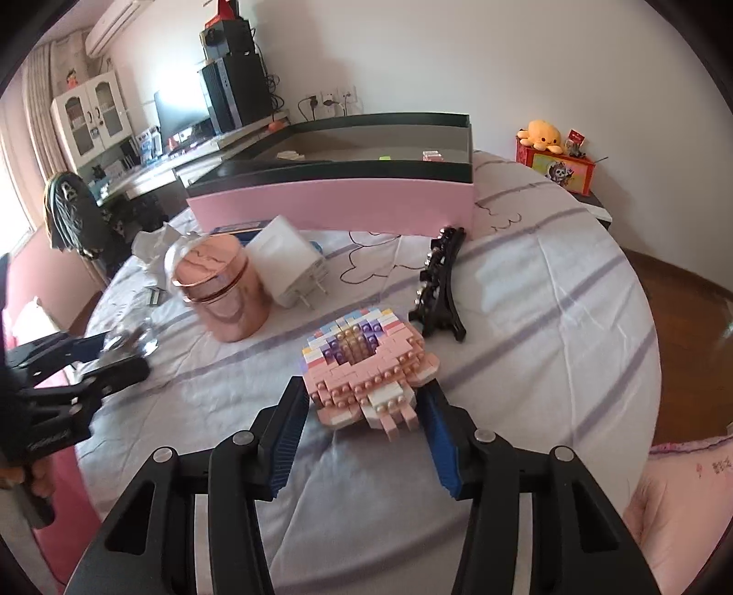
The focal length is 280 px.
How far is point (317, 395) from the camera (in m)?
0.101
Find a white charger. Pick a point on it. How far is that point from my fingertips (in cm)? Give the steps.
Where the fingertips would meet: pixel (363, 391), depth ~ 12.9 cm
White charger: pixel (291, 267), depth ~ 16.3 cm
Forward = object depth - fingertip depth = 16.3 - 12.9 = 3.4 cm
Right of the fingertips ~ -4.2 cm
Down from the fingertips ~ -6.4 cm
Straight-line distance = sqrt(forward**2 + right**2 + down**2) = sqrt(3.4**2 + (-4.2)**2 + (-6.4)**2) = 8.4 cm
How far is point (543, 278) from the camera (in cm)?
15.4
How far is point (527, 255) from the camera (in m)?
0.170
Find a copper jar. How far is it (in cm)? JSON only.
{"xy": [217, 279], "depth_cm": 13.2}
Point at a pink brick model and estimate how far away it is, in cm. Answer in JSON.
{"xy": [367, 360], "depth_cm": 10.3}
